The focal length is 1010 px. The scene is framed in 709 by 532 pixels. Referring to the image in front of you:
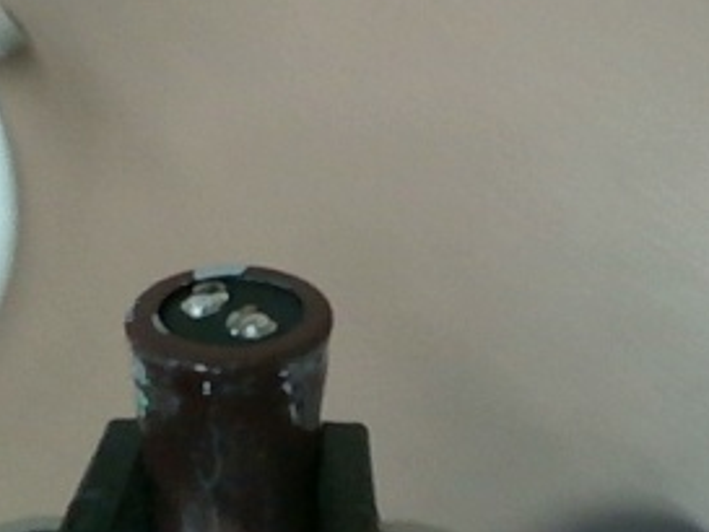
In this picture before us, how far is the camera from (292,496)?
0.154 metres

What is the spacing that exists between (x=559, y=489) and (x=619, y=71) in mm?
133

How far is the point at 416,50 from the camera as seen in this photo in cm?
28.7

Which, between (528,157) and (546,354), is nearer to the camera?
(528,157)

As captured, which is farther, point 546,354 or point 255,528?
point 546,354

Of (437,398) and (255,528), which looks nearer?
(255,528)

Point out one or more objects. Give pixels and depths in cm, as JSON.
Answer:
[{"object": "dark brown capacitor", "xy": [235, 398], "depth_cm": 14.2}]

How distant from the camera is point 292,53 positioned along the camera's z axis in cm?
28.8

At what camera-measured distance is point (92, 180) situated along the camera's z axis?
302 mm

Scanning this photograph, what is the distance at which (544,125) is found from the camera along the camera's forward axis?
0.963ft

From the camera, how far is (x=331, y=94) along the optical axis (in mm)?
292

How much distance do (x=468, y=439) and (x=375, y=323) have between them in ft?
0.159

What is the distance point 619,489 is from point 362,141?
0.137 meters

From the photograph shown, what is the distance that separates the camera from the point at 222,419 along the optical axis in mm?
143

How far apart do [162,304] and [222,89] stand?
148 millimetres

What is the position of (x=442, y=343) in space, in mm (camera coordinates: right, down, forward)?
(27, 23, 316)

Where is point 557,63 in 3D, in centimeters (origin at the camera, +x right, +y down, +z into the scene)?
(5.8, -5.8, 28.8)

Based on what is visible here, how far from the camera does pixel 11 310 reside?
31.6cm
